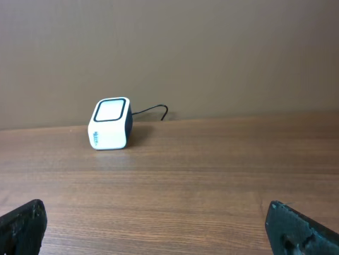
Q1. remaining TCP advance to the scanner @ (x=111, y=123)? Reply in plain English.
A1. 40.1 centimetres from the fingertips.

Q2. In the photo, does the scanner @ (x=111, y=123) appear to the left of the hand?
A2. Yes.

